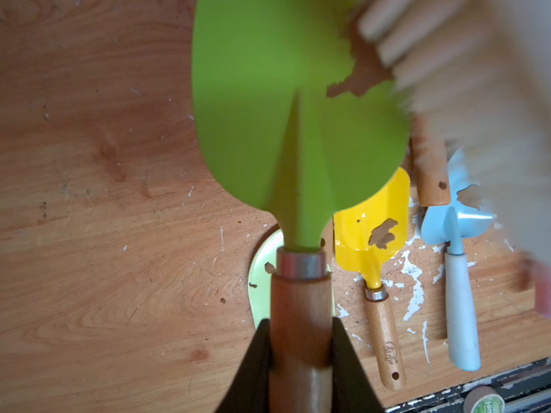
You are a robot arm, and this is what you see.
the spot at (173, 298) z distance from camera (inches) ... 8.1
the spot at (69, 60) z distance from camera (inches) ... 6.6
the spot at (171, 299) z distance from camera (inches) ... 8.2
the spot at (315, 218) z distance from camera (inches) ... 3.1
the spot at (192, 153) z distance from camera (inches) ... 7.2
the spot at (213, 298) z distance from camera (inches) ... 8.2
